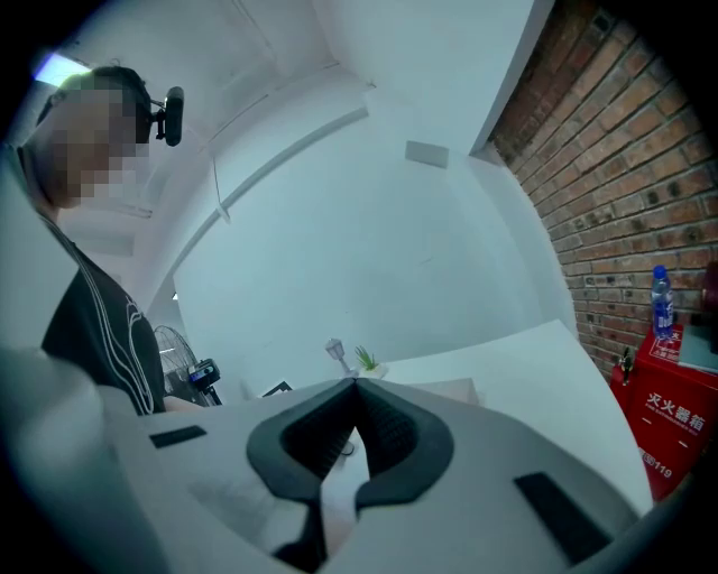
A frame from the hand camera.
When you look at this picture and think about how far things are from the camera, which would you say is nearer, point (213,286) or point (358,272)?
Point (358,272).
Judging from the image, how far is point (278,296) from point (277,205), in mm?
554 mm.
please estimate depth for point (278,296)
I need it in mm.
909 mm.
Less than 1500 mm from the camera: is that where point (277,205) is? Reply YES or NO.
YES.
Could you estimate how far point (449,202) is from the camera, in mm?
742 mm.
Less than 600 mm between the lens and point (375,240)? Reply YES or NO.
NO.
